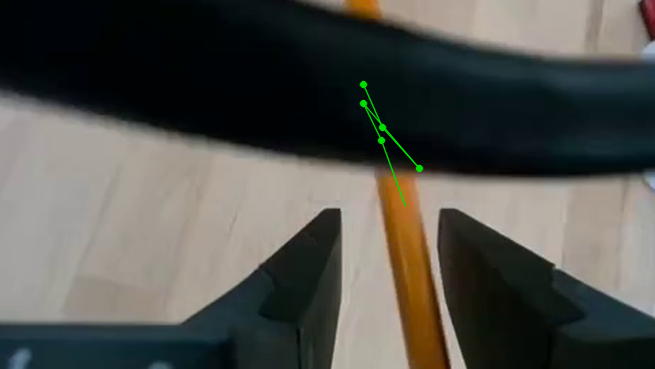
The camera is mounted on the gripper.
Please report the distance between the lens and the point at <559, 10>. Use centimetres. about 35.2 centimeters
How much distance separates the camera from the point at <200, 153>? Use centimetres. about 25.9 centimeters
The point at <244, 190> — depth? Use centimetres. about 26.2 centimeters
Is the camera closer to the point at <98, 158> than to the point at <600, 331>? no
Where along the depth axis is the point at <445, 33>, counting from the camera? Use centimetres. about 31.8 centimeters
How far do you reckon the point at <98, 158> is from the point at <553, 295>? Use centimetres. about 23.6 centimeters
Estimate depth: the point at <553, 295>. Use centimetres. about 6.9 centimeters
